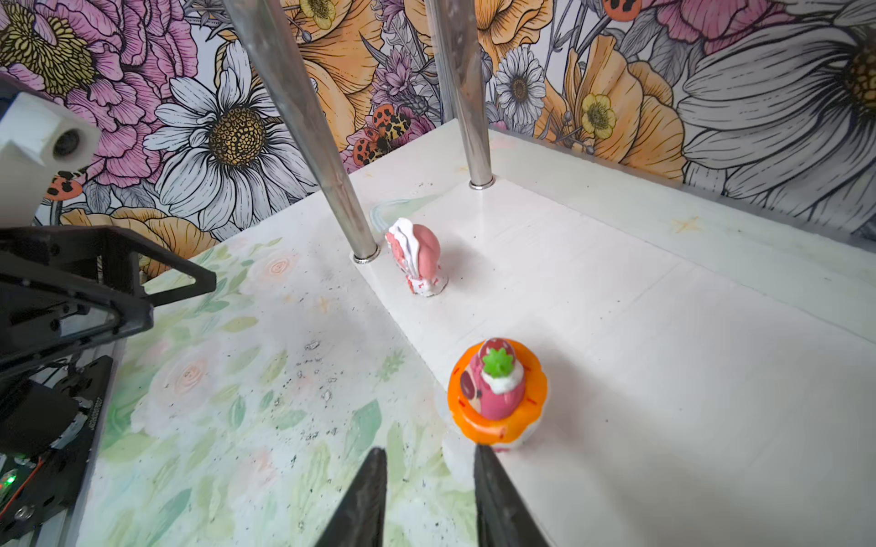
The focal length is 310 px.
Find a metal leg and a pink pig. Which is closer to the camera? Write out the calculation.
Metal leg: at (260, 21), depth ~ 19.6 cm
Pink pig: at (415, 245), depth ~ 22.8 cm
Compare the depths: 19.6 < 22.8
Closer to the camera: metal leg
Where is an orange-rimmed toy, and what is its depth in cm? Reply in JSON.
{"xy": [506, 431], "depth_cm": 14.7}
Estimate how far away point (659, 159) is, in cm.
41.5
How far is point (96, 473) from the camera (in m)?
0.315
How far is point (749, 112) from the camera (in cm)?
31.9
